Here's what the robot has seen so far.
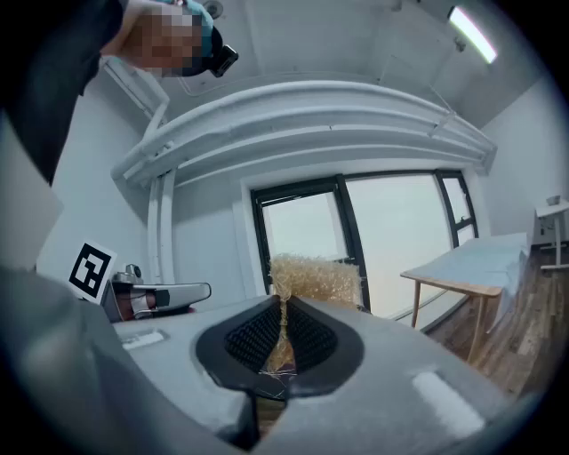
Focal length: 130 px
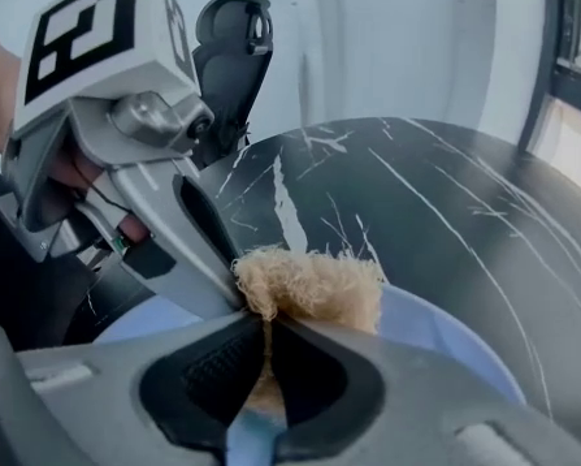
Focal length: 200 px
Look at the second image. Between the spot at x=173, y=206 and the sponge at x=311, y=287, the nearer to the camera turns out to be the spot at x=173, y=206.
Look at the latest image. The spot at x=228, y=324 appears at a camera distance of 3.4 inches.
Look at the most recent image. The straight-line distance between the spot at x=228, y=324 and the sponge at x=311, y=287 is 1.9 inches.
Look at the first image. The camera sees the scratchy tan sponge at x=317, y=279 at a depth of 3.9 inches.
